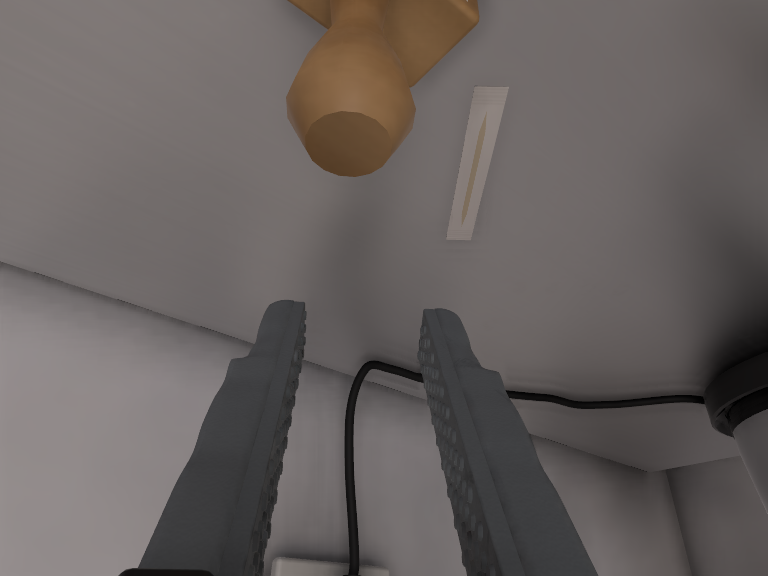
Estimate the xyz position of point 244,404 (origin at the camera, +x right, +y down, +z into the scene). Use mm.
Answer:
(-28, 23, 108)

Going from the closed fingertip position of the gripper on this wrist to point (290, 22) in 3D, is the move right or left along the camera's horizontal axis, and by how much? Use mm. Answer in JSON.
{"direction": "left", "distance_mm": 23}

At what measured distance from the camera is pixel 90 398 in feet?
0.963

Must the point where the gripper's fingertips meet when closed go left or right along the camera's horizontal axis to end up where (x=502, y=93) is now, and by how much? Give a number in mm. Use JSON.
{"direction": "right", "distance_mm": 48}

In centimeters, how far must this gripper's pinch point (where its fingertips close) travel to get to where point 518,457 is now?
7.6

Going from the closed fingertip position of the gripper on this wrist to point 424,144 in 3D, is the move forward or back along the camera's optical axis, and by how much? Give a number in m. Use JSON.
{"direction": "forward", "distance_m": 0.046}

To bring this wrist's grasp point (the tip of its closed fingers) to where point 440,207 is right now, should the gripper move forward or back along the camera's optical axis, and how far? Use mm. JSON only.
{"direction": "forward", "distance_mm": 78}

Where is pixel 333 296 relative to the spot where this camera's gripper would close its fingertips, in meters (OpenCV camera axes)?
(-0.023, -0.008, 0.146)

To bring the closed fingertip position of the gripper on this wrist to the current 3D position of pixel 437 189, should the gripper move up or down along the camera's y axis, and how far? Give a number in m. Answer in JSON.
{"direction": "up", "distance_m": 0.056}

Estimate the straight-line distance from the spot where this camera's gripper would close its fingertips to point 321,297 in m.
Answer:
0.150

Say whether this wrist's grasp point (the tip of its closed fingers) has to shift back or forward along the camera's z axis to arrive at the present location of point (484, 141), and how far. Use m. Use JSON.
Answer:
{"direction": "forward", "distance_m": 0.042}

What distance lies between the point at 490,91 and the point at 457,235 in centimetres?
8.3

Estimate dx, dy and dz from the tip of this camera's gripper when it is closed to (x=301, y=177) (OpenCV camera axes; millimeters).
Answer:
(-29, -60, 63)

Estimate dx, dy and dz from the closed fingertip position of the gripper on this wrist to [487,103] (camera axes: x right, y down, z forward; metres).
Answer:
(0.044, -0.079, 0.028)

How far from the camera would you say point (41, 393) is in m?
0.280

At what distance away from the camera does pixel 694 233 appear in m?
0.259

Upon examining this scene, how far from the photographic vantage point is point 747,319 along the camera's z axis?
1.076 ft

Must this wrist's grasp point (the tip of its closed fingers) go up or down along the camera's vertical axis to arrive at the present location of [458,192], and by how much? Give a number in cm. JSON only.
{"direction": "up", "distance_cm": 5.4}
